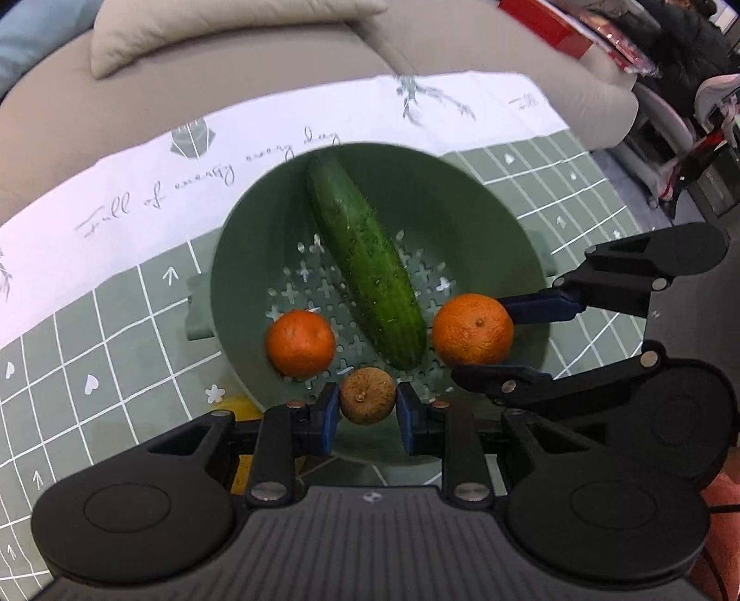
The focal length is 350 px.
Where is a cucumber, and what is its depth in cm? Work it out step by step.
Position in the image: (389, 315)
Opposite edges: (321, 153), (412, 368)
Apparent size = sqrt((412 - 321)^2 + (368 - 153)^2) = 233 px
True size ≈ 15.3 cm
Depth = focal length * true size / apparent size = 350 * 15.3 / 233 = 23.0 cm
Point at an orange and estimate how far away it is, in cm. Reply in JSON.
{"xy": [471, 328], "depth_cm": 17.8}
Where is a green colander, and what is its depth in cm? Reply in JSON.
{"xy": [458, 241], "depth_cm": 26.0}
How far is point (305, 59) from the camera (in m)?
0.371
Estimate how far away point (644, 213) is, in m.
1.143
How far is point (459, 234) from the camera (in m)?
0.256
